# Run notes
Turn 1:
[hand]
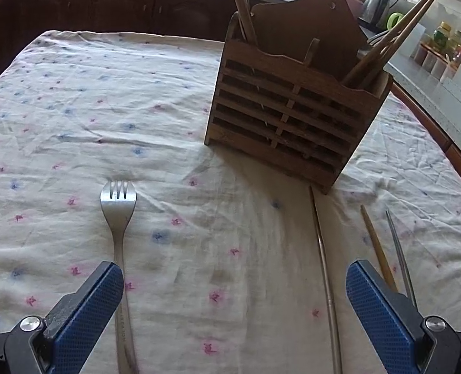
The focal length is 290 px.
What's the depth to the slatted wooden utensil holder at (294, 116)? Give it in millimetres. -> 255 mm.
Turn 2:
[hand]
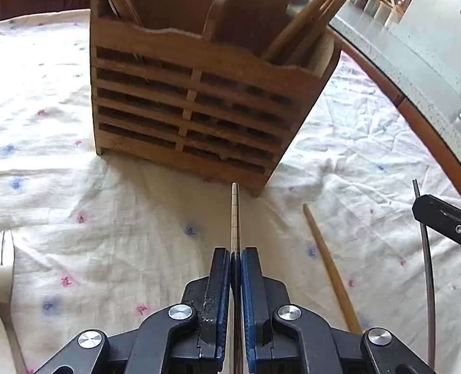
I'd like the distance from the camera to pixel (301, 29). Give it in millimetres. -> 170 mm.
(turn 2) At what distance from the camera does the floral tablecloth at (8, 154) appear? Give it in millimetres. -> 191 mm.
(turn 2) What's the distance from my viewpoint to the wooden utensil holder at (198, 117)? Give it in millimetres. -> 192 mm.
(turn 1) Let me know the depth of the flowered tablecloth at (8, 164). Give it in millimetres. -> 216 mm.
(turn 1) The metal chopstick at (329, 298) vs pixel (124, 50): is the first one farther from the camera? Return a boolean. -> False
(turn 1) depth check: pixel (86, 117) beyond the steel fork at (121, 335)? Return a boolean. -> True
